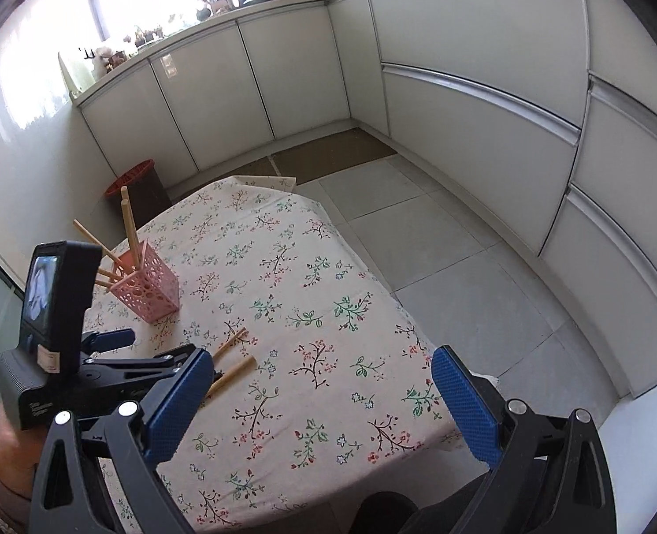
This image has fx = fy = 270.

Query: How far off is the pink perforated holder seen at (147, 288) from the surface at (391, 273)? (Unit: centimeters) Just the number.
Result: 53.6
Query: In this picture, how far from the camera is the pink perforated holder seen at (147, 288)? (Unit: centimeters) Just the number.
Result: 32.0
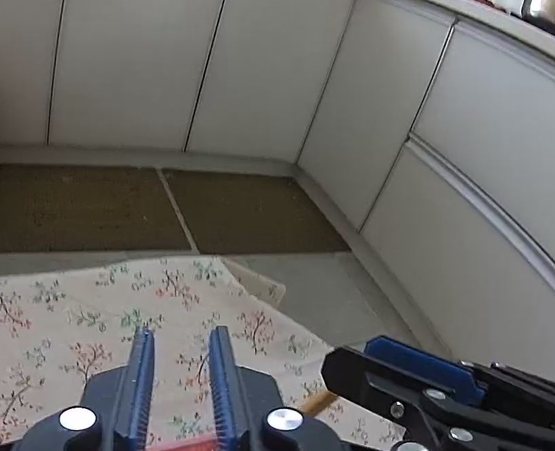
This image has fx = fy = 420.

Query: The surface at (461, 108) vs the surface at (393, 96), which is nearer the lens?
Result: surface at (461, 108)
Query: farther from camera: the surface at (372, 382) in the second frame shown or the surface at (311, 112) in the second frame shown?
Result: surface at (311, 112) in the second frame shown
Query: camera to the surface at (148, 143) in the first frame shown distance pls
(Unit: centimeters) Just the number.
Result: 95.2
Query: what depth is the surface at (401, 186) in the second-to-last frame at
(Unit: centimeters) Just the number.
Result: 89.6
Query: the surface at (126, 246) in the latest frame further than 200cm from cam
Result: no
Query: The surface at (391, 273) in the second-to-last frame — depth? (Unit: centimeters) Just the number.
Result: 66.4
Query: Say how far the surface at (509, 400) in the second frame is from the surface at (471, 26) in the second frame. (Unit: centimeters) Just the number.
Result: 91.5
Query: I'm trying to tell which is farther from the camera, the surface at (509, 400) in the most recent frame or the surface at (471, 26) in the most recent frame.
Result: surface at (471, 26) in the most recent frame
